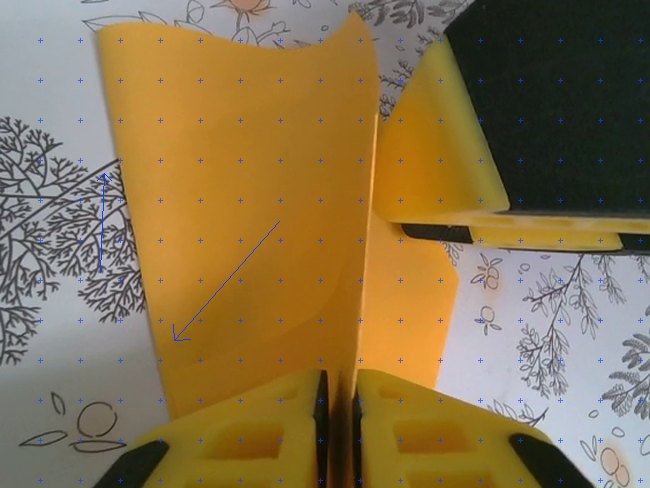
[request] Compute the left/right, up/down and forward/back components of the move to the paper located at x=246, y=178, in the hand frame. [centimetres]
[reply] Left by 2.7cm, up by 2.6cm, forward by 5.6cm.
